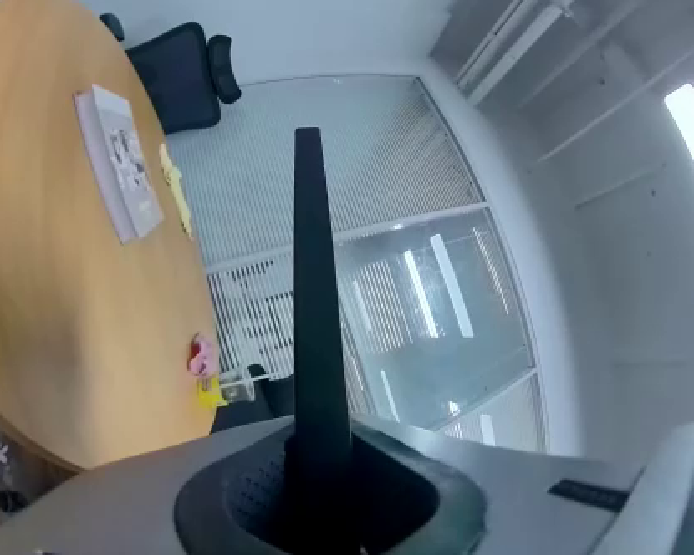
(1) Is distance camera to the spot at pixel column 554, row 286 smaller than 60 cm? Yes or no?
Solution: no
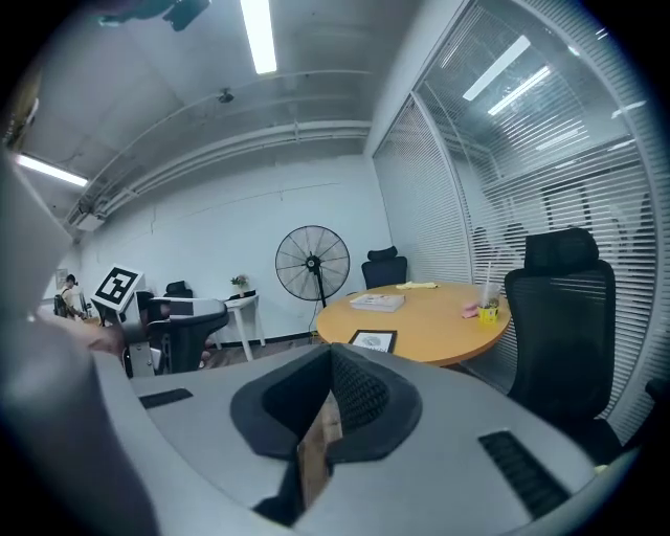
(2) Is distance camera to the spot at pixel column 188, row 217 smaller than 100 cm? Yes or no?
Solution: no
